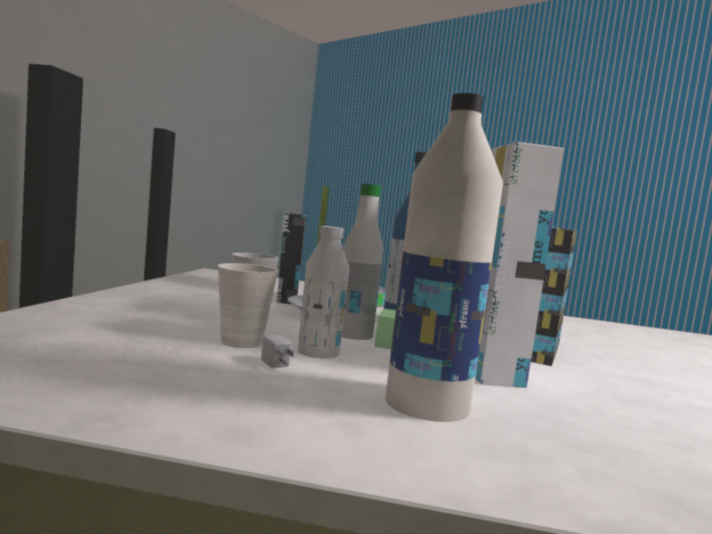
I want to know how far the bottle at <445, 271> is from the camera. A rough figure will do. Spell it out. Answer: forty-six centimetres
Is pixel <492, 331> further back in the scene than pixel <64, 222>? Answer yes or no. Answer: no
Say the depth of the box at <290, 257>. A rough figure will do. Spell it out. Answer: ninety-five centimetres
